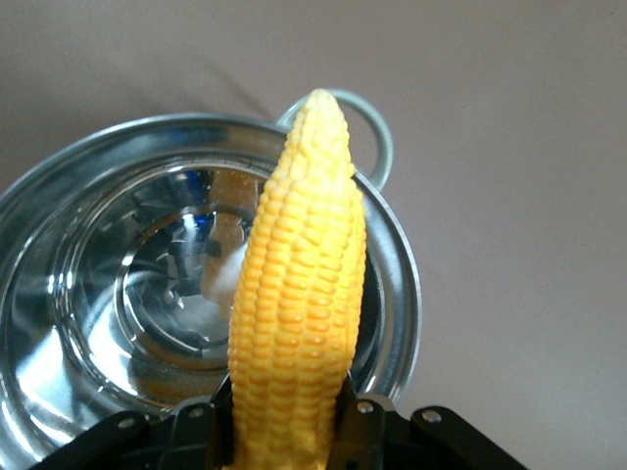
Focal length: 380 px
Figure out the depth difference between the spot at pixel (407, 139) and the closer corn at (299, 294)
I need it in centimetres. 23.9
